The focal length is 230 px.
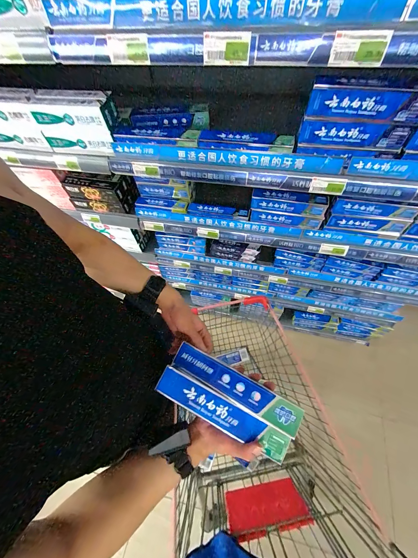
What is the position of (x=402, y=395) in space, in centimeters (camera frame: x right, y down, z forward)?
(102.9, 62.0, 120.1)

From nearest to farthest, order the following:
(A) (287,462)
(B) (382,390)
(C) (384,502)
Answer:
(A) (287,462) → (C) (384,502) → (B) (382,390)

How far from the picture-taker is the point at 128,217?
84.3 cm

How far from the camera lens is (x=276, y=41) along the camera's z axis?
360 mm

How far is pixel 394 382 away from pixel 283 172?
1.353 metres

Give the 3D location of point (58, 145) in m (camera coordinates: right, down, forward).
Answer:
(-0.420, -0.373, 0.628)

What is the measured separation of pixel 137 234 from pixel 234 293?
22.40 inches

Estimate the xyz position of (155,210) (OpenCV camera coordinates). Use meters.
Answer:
(-0.188, -0.242, 0.797)

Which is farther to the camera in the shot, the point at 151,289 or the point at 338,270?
the point at 338,270

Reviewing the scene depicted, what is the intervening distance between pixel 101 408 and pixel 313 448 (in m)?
0.690

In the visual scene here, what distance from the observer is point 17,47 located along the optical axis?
0.435 metres

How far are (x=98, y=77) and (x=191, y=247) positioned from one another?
590mm

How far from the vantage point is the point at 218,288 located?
1.212 metres

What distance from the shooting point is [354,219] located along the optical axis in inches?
25.94

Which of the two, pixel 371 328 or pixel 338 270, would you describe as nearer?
pixel 338 270

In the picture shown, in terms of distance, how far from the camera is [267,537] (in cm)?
56.3

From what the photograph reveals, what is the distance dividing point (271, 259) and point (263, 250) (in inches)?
2.19

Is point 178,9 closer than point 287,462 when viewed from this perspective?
Yes

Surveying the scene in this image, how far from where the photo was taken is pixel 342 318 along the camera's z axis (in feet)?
3.863

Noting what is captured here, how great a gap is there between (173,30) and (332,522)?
1120 mm

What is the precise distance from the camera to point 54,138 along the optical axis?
613mm

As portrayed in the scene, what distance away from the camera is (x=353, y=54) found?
13.98 inches

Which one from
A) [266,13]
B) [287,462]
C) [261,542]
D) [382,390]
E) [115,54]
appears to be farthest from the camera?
[382,390]
